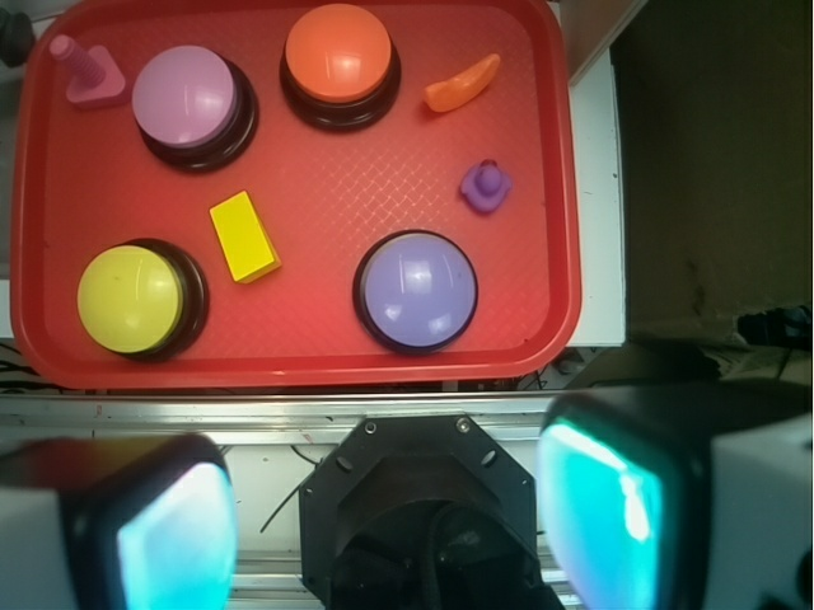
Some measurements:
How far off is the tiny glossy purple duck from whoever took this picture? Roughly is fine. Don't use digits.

twenty-eight centimetres

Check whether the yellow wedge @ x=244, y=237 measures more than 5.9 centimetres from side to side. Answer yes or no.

no

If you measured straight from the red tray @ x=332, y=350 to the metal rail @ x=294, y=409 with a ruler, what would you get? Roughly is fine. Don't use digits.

five centimetres

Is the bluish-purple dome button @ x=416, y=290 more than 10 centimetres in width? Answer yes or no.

no

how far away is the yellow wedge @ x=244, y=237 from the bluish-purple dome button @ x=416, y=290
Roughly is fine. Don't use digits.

twelve centimetres

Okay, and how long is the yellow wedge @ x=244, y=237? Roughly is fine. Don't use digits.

six centimetres

